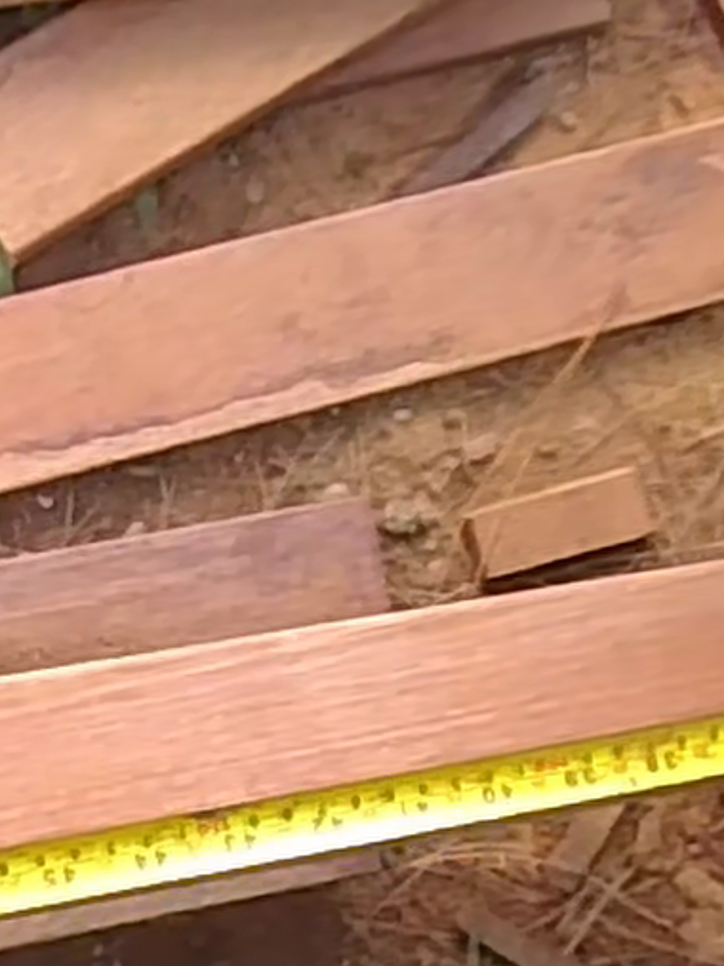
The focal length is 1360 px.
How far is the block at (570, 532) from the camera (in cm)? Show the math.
Edge pixels: (467, 550), (647, 498)
Actual size ≈ 6.7 cm
Size in pixels = √((647 - 467)² + (550 - 498)²) = 187 px
Distance = focal length · actual size / size in pixels = 1360 · 6.7 / 187 = 48.7 cm
